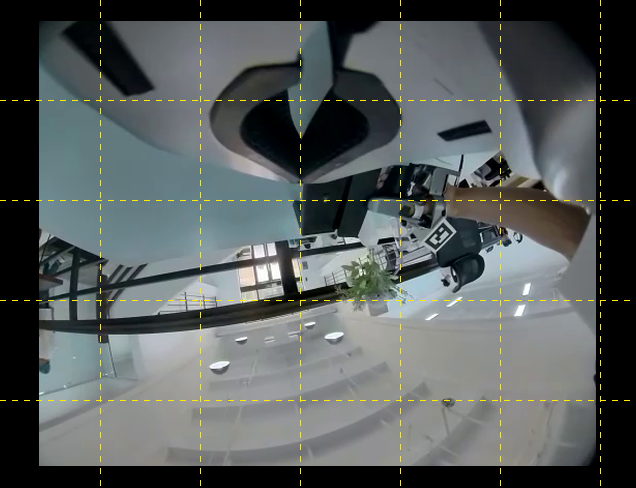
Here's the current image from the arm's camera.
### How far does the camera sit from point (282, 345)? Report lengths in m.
5.50

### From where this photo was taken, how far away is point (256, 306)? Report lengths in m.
0.55

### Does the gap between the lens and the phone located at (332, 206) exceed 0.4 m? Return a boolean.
False

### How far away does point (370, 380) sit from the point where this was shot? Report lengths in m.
3.32

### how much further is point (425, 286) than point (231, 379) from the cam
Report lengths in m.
1.98

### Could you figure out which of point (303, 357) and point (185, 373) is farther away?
point (303, 357)

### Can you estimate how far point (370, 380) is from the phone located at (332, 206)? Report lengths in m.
5.08

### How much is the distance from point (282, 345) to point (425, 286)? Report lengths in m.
6.20

